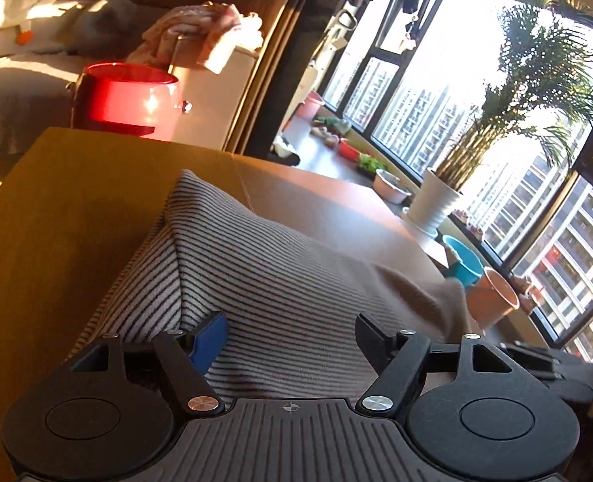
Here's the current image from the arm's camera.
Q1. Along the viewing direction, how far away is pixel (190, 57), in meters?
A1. Its depth is about 0.654m.

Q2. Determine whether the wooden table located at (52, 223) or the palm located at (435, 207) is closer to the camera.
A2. The nearer one is the wooden table.

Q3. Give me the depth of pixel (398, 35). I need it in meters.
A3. 2.547m.

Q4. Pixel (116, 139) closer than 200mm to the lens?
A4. no

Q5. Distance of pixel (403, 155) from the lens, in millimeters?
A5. It's roughly 2678mm from the lens.

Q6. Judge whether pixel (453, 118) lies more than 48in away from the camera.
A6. yes

